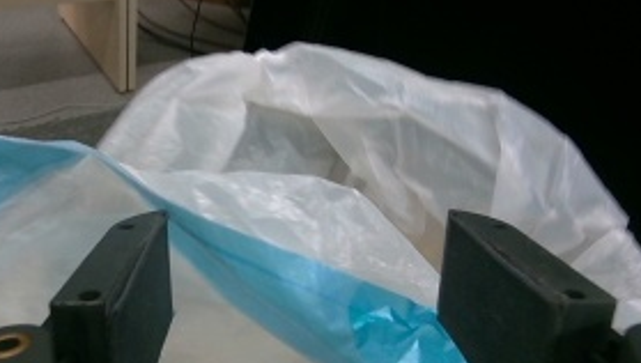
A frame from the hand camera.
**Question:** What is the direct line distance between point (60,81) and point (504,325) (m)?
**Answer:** The distance is about 1.809 m.

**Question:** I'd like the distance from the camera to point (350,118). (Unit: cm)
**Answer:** Looks like 20.0 cm.

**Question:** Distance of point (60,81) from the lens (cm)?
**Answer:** I'd estimate 161.1 cm.

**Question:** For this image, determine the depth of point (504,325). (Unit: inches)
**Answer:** It's roughly 3.3 in from the lens.

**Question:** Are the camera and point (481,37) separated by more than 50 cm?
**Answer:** Yes.

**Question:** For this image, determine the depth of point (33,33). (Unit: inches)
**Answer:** That's 70.0 in.

